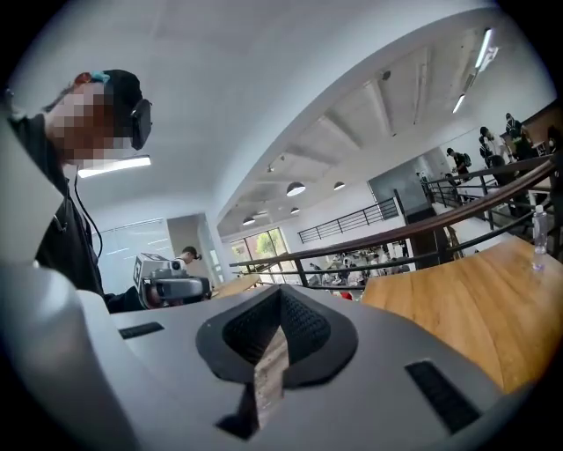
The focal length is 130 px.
Input: Which of point (167, 181) or point (280, 181) is the shorter distance from the camera?
[A] point (280, 181)
[B] point (167, 181)
Output: B
Input: Which one's nearer, point (331, 230) or point (219, 177)?
[A] point (331, 230)
[B] point (219, 177)
Output: B
Input: Depth to point (278, 144), please.
[A] 1.17 m
[B] 2.29 m
[C] 0.60 m
[D] 4.46 m
Output: A
